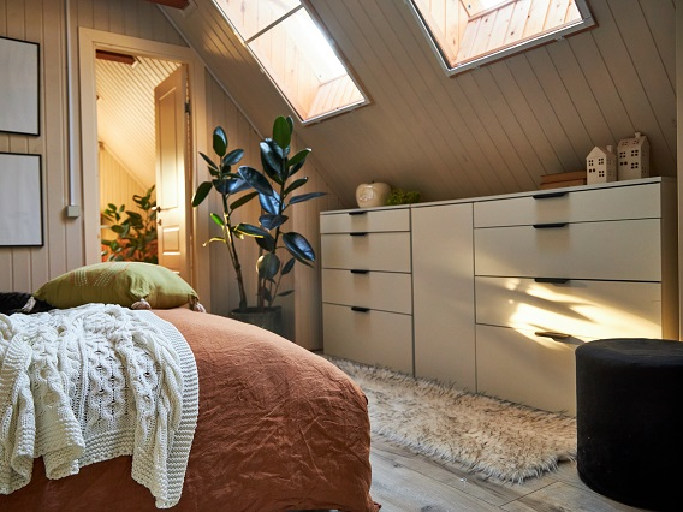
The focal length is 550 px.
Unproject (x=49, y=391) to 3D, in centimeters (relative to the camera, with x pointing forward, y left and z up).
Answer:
(105, 56, -26)

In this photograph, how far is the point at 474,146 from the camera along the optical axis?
9.31 feet

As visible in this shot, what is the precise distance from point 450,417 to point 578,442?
626 millimetres

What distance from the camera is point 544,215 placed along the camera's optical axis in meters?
2.39

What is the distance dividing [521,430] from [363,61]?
1.94m

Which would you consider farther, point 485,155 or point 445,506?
point 485,155

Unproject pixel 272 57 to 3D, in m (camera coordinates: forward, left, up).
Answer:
(3.38, 0.43, 1.23)

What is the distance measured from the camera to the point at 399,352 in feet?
10.1

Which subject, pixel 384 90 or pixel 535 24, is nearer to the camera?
pixel 535 24

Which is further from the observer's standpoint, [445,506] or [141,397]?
[445,506]

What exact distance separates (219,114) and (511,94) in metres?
2.08

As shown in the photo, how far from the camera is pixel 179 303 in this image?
2.13 metres

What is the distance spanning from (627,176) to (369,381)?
1.54 metres

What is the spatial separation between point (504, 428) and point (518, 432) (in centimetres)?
6

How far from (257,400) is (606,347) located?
1.13 metres

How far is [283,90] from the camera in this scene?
3.42 m

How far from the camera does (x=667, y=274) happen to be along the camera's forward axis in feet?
6.73

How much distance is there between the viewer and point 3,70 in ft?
9.72

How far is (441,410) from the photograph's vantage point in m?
2.40

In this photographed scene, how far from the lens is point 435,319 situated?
9.44 ft

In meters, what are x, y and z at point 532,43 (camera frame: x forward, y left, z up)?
(2.26, -0.77, 0.86)

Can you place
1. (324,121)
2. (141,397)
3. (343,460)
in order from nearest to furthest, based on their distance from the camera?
(141,397) < (343,460) < (324,121)

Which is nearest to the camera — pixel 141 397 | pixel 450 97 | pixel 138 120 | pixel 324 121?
pixel 141 397
